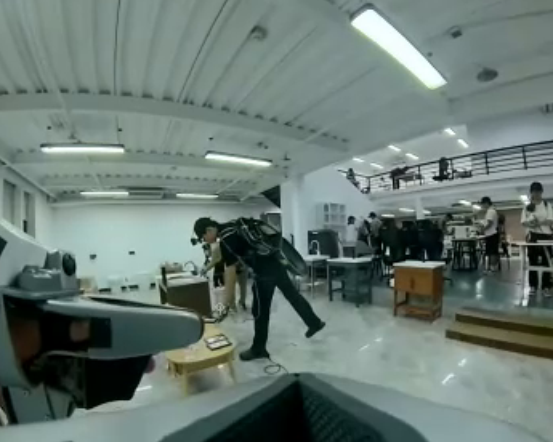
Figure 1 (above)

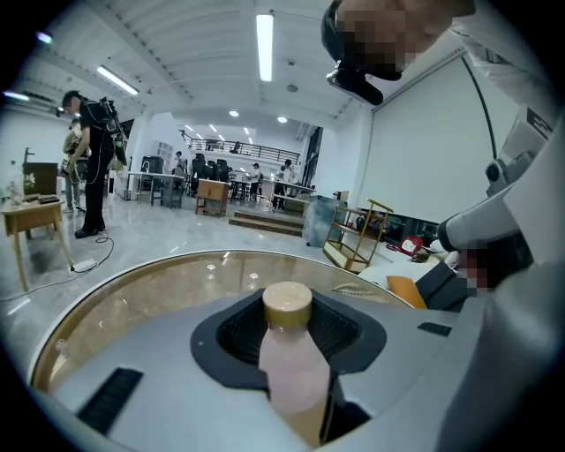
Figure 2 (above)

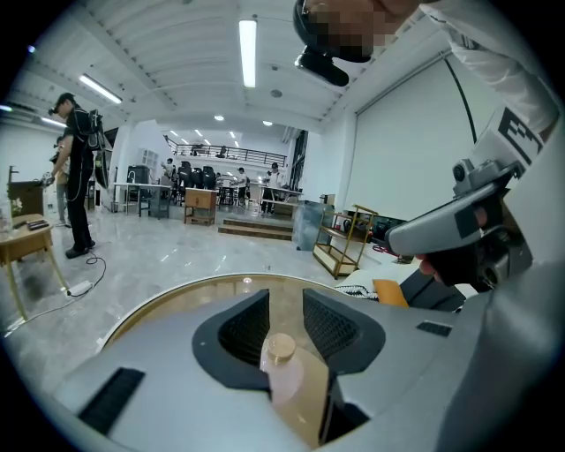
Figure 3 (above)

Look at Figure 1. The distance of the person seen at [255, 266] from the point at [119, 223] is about 440 centimetres.
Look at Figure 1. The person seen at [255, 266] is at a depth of 220 centimetres.
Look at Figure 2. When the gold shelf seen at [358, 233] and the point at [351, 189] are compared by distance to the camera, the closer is the gold shelf seen at [358, 233].
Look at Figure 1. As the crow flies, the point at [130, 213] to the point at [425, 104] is 586 centimetres.
